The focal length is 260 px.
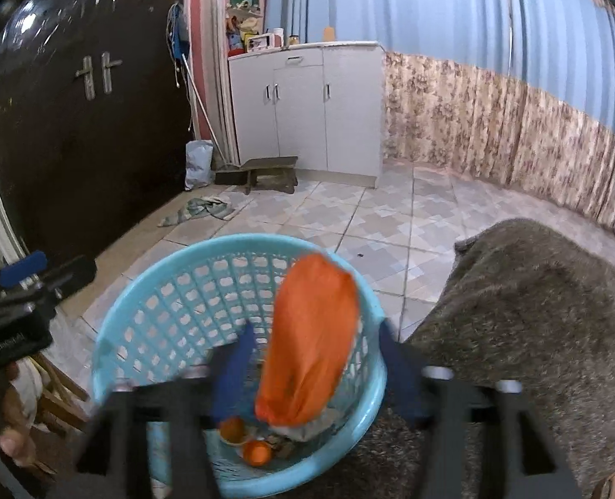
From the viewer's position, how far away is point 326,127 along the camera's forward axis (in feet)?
4.714

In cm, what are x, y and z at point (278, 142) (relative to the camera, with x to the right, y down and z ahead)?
(-19.0, -69.8, 158.9)

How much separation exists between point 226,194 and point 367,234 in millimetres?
947

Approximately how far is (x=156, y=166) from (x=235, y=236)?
1.555 metres

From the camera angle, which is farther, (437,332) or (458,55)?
(458,55)

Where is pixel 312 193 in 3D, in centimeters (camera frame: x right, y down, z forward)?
(2.8, -33.8, 152.9)

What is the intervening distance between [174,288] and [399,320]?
70.7 cm

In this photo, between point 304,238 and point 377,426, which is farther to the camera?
point 304,238

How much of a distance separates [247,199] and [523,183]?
2.206 m

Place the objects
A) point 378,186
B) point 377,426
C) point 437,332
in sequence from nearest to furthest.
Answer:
point 377,426 < point 437,332 < point 378,186

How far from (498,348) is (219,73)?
186.1 centimetres

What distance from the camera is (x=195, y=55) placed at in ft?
4.166

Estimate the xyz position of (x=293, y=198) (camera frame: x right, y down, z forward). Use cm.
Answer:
(-8.4, -29.8, 148.2)

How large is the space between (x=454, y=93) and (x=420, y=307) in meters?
1.682

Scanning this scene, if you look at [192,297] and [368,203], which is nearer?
[192,297]

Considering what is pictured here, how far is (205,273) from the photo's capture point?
28.1cm

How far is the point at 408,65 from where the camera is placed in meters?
1.460

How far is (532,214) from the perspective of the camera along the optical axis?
52.70 inches

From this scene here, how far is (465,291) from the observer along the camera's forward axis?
0.216 meters

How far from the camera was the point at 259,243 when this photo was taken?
0.274m

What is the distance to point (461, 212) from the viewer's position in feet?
4.352

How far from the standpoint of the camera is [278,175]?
1616 mm

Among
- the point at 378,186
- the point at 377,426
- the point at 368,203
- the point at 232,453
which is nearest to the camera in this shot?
the point at 377,426
